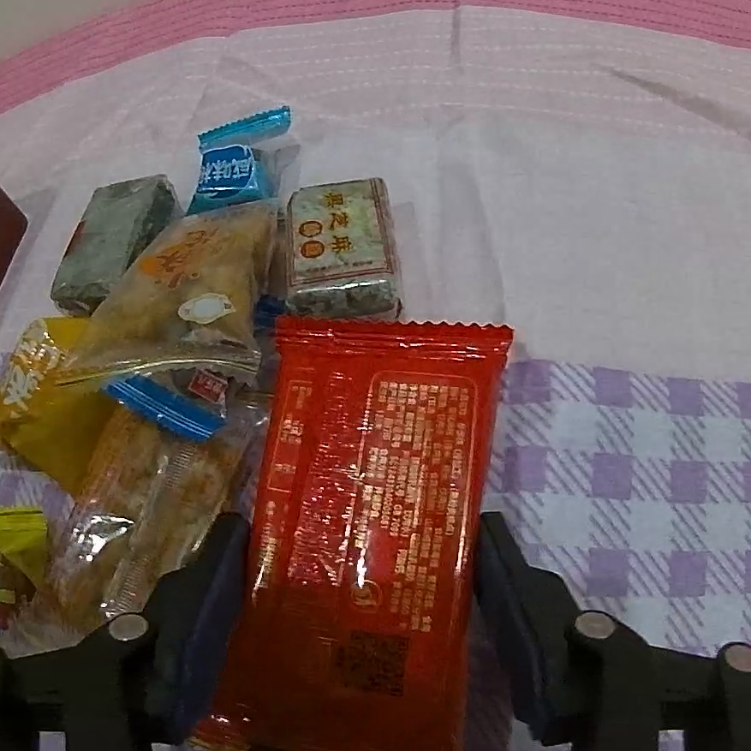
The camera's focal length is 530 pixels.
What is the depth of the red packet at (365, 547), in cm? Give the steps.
Physical size ≈ 4.7 cm
Opposite edges: (252, 535), (473, 559)
Apparent size = √((473 − 252)² + (559 − 535)²) = 222 px
Depth = focal length × physical size / apparent size = 530 × 4.7 / 222 = 11.2 cm
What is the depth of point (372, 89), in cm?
22.0
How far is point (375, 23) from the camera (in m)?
0.254
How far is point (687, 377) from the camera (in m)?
0.136
